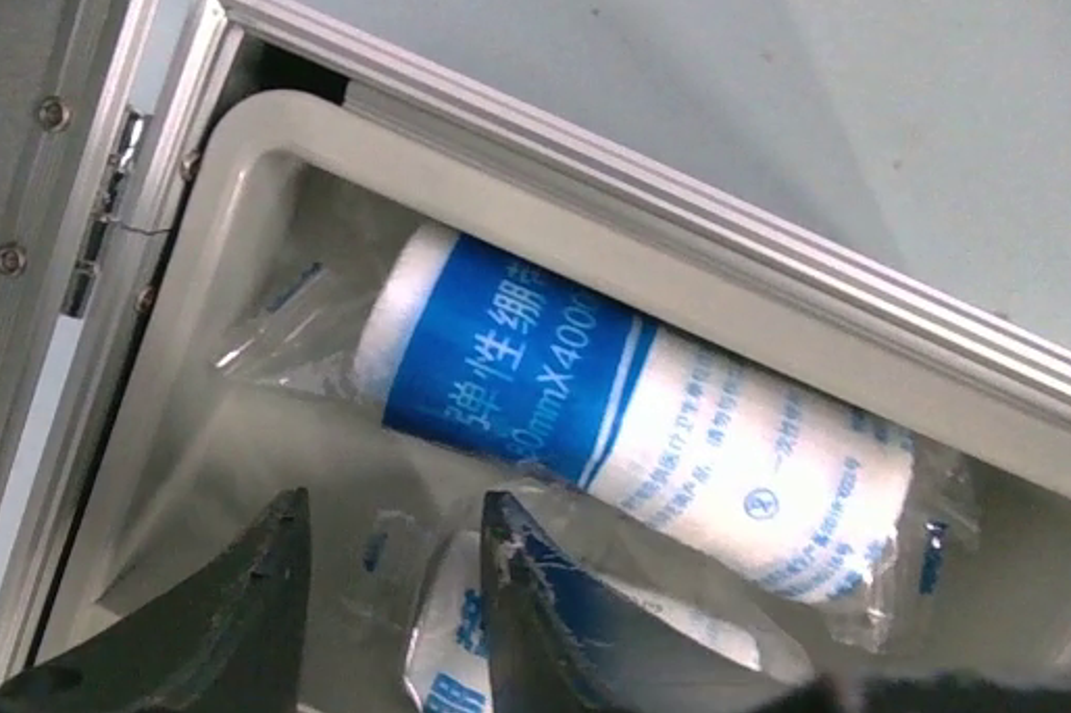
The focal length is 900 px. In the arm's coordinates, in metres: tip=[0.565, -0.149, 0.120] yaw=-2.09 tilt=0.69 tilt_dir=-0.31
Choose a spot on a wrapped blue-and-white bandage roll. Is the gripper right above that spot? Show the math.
Wrapped blue-and-white bandage roll: pixel (642, 420)
Going straight down, the gripper lands at: (398, 504)
Offset right in the image: about 0.038 m
Offset up in the image: about 0.020 m
Image right, in the arm's axes = (cos(yaw), sin(yaw)) = (cos(-2.09), sin(-2.09)) = (-0.496, -0.868)
Image up, in the arm's axes = (-sin(yaw), cos(yaw)) = (0.868, -0.496)
Move = offset right * image right + offset up * image up = 0.038 * (-0.496, -0.868) + 0.020 * (0.868, -0.496) = (-0.001, -0.043) m
Goal = tip + move = (0.565, -0.149) + (-0.001, -0.043) = (0.564, -0.192) m
Distance to move = sqrt((-0.001)^2 + (-0.043)^2) = 0.043 m
Lined up (within 0.02 m)? 0.043 >= 0.02, so no
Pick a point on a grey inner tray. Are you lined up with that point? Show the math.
Grey inner tray: pixel (226, 209)
Going straight down, the gripper lands at: (398, 504)
Offset right in the image: about -0.022 m
Offset up in the image: about 0.050 m
Image right, in the arm's axes = (cos(yaw), sin(yaw)) = (cos(-2.09), sin(-2.09)) = (-0.496, -0.868)
Image up, in the arm's axes = (-sin(yaw), cos(yaw)) = (0.868, -0.496)
Move = offset right * image right + offset up * image up = -0.022 * (-0.496, -0.868) + 0.050 * (0.868, -0.496) = (0.054, -0.006) m
Goal = tip + move = (0.565, -0.149) + (0.054, -0.006) = (0.619, -0.155) m
Distance to move = sqrt(0.054^2 + (-0.006)^2) = 0.054 m
Lined up (within 0.02 m)? 0.054 >= 0.02, so no
